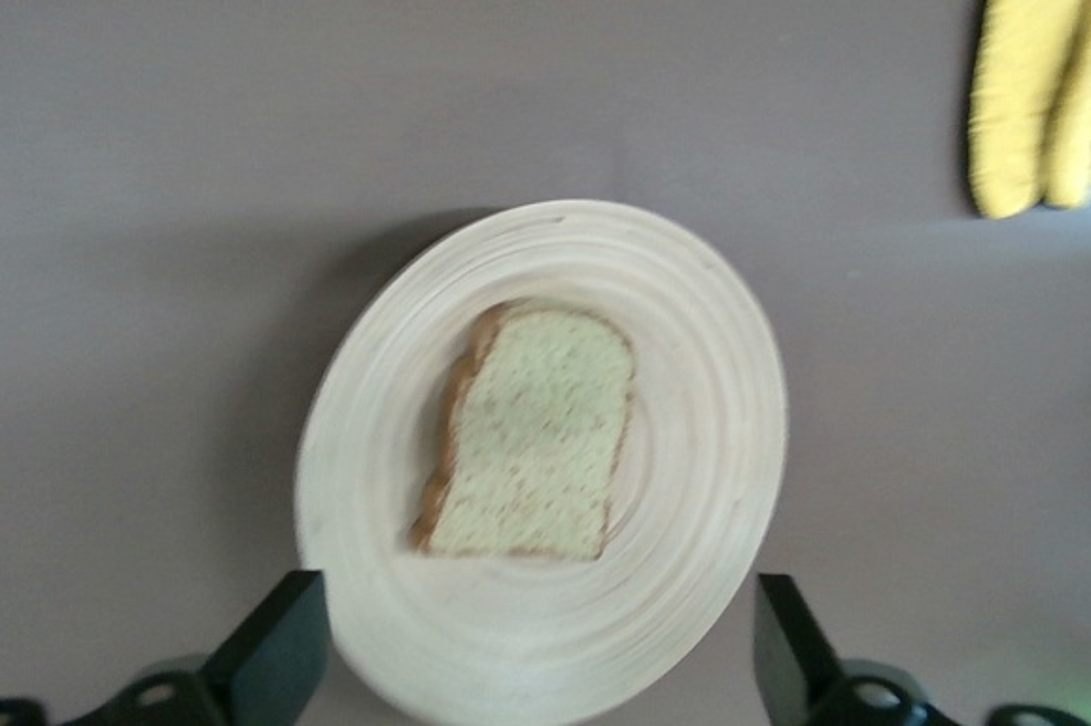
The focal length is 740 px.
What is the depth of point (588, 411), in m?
0.421
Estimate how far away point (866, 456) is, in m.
0.594
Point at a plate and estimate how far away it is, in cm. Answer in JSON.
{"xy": [481, 645], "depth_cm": 41.7}
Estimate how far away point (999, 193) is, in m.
0.606
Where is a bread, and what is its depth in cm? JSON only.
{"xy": [536, 403], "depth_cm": 40.2}
